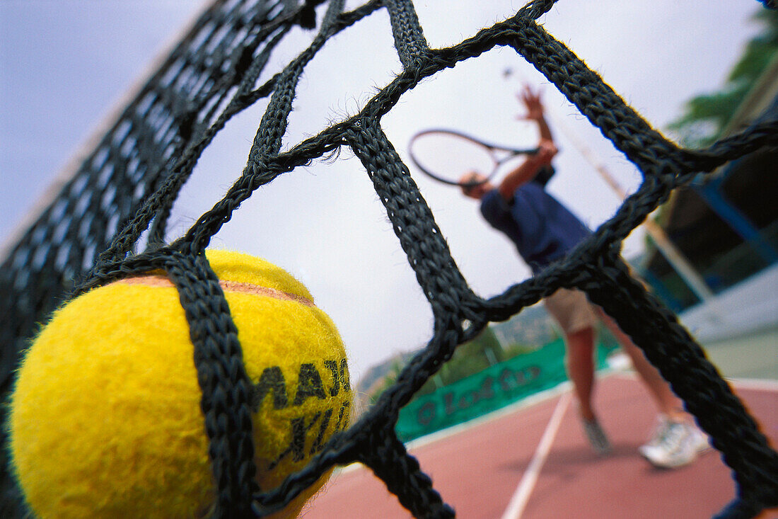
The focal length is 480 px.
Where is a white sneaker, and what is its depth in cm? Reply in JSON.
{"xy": [674, 444], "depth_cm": 199.6}
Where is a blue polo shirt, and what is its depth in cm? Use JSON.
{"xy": [535, 224], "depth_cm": 223.9}
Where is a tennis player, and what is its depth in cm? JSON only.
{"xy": [572, 307], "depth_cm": 226.0}
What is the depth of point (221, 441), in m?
0.746
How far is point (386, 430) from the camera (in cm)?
77.3
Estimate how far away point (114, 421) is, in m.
0.775
